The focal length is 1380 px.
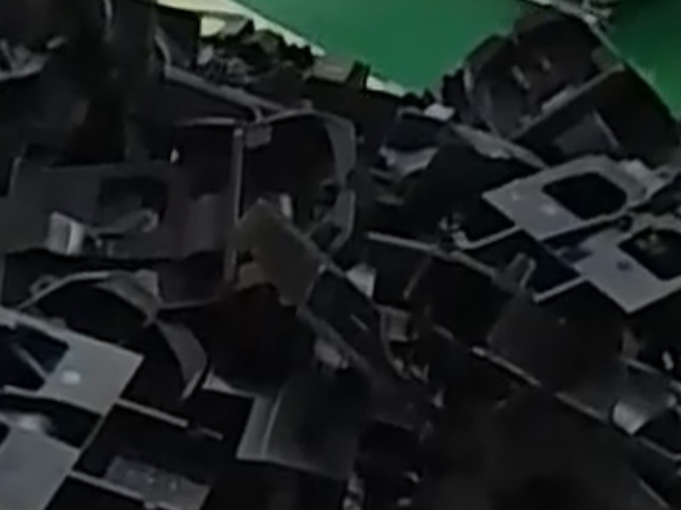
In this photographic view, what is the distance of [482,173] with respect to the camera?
29.9cm

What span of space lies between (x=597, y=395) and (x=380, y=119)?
0.135 metres

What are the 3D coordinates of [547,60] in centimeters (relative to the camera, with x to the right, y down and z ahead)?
(5.4, -5.1, 36.3)

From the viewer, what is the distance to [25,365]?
0.271 metres

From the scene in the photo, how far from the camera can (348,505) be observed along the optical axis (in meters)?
0.254

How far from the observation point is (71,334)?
0.912 ft

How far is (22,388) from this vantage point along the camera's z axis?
0.267 metres

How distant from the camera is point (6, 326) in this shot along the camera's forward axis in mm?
279

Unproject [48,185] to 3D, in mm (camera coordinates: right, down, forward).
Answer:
(-66, -16, 321)

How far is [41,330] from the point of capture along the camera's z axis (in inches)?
10.99

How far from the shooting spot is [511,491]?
0.773 feet

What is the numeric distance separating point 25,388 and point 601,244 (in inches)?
4.69

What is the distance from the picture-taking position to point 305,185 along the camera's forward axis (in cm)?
28.6

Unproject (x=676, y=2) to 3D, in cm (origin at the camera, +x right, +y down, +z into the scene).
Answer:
(12.8, -9.6, 52.8)
